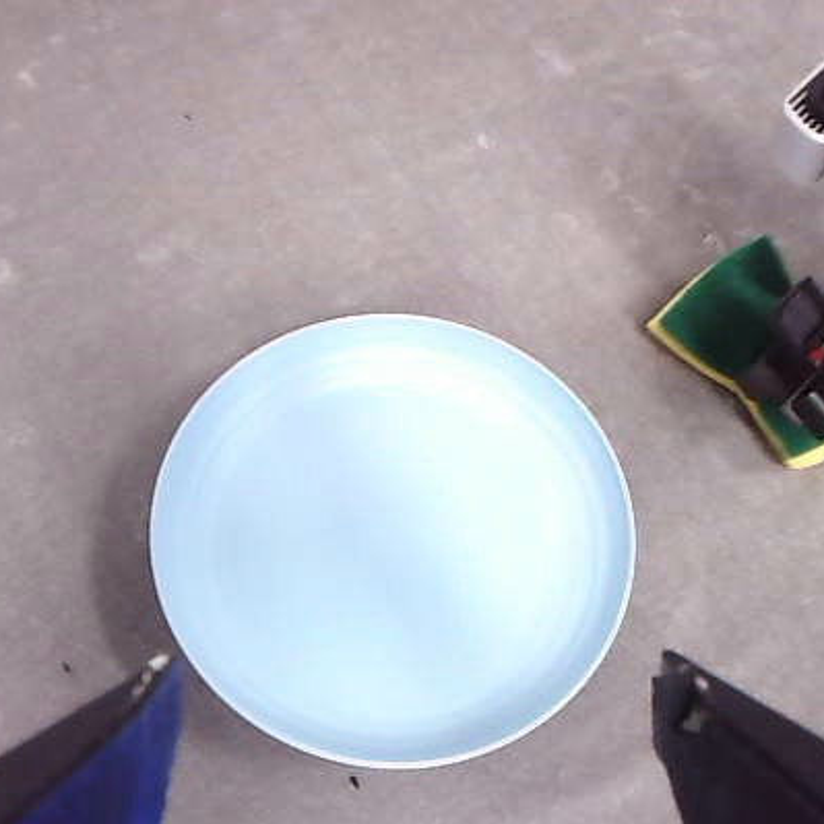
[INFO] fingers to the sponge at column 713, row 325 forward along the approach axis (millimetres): 328
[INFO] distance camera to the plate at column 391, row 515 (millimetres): 412
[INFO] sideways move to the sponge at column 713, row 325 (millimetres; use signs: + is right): +139
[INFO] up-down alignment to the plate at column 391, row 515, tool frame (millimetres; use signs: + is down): +80
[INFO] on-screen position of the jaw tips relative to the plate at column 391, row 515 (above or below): below
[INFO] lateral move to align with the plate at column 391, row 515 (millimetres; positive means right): -12
